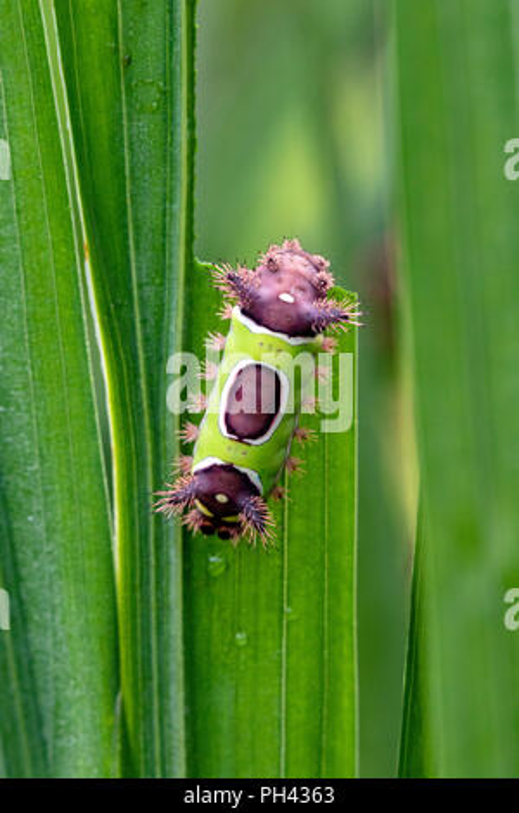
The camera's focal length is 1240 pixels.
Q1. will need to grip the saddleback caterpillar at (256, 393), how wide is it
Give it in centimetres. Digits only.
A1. 0.7

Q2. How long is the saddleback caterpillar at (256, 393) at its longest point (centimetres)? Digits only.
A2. 2.1

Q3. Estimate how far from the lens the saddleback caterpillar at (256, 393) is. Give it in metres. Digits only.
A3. 0.086

